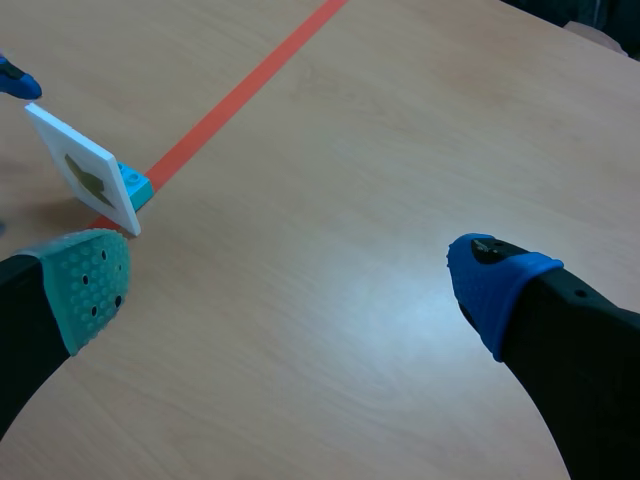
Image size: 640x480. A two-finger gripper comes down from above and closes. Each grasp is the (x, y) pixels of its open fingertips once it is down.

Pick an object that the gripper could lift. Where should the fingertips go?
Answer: [[43, 182], [114, 137]]

